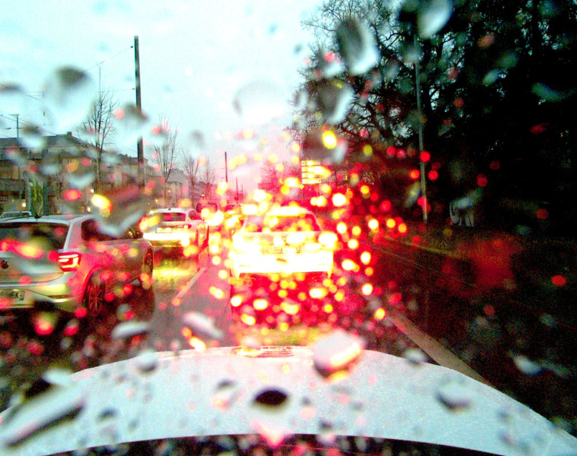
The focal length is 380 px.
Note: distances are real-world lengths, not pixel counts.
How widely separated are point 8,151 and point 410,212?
31.2 metres

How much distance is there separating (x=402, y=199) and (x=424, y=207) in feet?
15.6

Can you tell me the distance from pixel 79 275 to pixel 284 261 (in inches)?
118

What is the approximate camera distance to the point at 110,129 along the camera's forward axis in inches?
547

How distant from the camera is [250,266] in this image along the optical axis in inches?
244

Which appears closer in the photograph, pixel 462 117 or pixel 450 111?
pixel 462 117

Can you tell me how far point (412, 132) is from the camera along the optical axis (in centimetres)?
1547

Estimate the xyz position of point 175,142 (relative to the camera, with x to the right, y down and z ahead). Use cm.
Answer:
(-737, -550, 2395)

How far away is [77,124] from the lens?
13631 mm

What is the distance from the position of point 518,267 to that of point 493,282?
63 centimetres

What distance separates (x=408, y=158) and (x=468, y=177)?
7.08ft

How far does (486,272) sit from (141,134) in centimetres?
1630

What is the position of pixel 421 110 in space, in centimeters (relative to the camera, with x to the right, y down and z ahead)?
(493, -437, 1459)

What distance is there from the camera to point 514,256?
7.37 m

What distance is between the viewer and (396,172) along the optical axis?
15792 mm

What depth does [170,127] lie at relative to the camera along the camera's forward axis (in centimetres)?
2399

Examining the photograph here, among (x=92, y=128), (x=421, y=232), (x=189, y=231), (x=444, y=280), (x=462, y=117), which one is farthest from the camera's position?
(x=92, y=128)

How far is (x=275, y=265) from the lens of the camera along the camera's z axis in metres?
6.26

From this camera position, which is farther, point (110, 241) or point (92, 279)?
point (110, 241)

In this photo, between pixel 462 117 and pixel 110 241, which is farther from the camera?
pixel 462 117

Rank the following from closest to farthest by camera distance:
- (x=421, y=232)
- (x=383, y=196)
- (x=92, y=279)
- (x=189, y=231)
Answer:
(x=92, y=279)
(x=421, y=232)
(x=189, y=231)
(x=383, y=196)

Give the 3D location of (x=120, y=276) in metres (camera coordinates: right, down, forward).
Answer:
(-2.65, 0.75, 5.87)

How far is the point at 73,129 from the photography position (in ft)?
43.9
